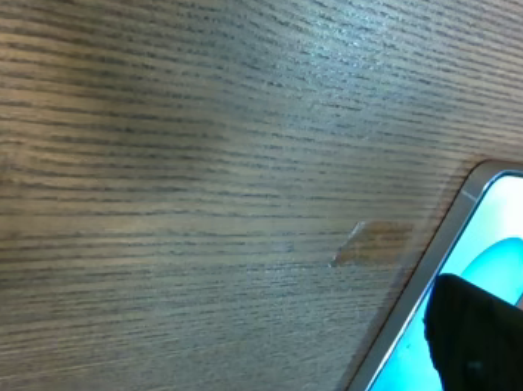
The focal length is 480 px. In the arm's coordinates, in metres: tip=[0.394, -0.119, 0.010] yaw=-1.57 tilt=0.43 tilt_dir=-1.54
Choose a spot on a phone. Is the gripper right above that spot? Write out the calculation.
Phone: at (519, 202)
Spot straight below the gripper: (156, 233)
Gap right in the picture ~ 0.130 m
Gap up in the picture ~ -0.021 m, ignoring height (the point only appears above the landing spot because of the viewpoint)
Picture right, in the arm's axes = (cos(yaw), sin(yaw)) = (cos(-1.57), sin(-1.57)) = (0.001, -1.000)
Picture up, in the arm's axes = (-sin(yaw), cos(yaw)) = (1.000, 0.001)
Move = gap right * picture right + gap up * picture up = 0.130 * (0.001, -1.000) + (-0.021) * (1.000, 0.001) = (-0.021, -0.130) m
Target = tip + move = (0.394, -0.119) + (-0.021, -0.130) = (0.373, -0.249) m
Length of the move = sqrt((-0.021)**2 + (-0.130)**2) = 0.132 m
Lined up (within 0.02 m)? 0.132 >= 0.02, so no
